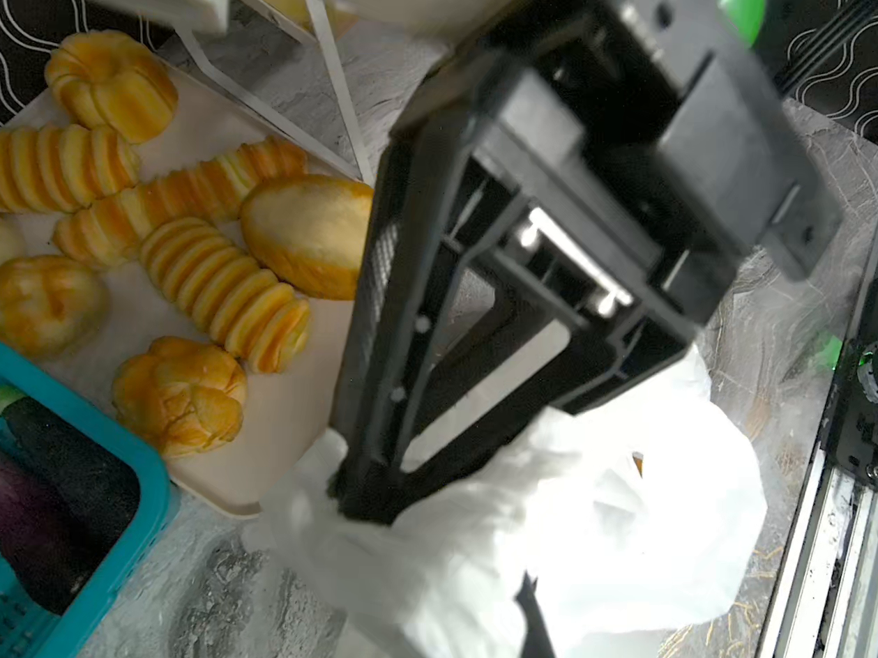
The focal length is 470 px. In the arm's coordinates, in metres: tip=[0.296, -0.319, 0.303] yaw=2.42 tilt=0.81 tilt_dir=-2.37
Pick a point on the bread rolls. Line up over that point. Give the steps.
Bread rolls: pixel (209, 278)
Going straight down, the gripper lands at: (468, 526)
Error right in the picture ≈ -0.204 m
Error up in the picture ≈ 0.170 m
Picture right, in the arm's axes = (cos(yaw), sin(yaw)) = (cos(2.42), sin(2.42)) = (-0.751, 0.661)
Picture up, in the arm's axes = (-sin(yaw), cos(yaw)) = (-0.661, -0.751)
Move = error right * picture right + error up * picture up = -0.204 * (-0.751, 0.661) + 0.170 * (-0.661, -0.751) = (0.041, -0.263) m
New position = tip + move = (0.296, -0.319) + (0.041, -0.263) = (0.337, -0.582) m
Length of the move = sqrt(0.041^2 + (-0.263)^2) = 0.266 m
Lined up before moving (within 0.02 m)? 0.266 >= 0.02, so no
